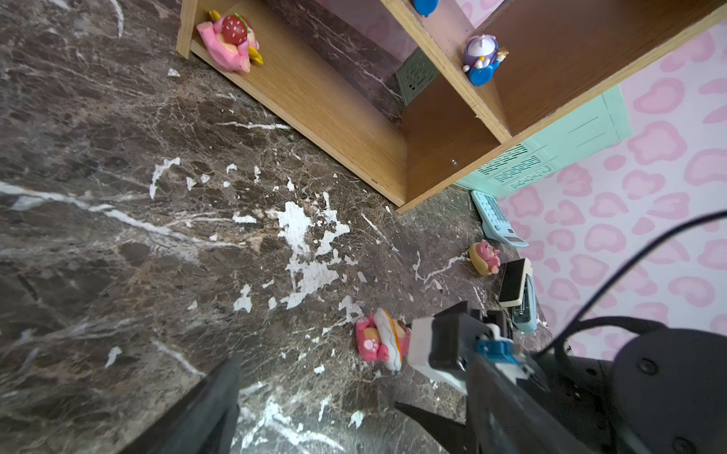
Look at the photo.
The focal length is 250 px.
### Is the pink bear figurine near (483, 256) within a radius of 0.82 m around the gripper fingertips?
yes

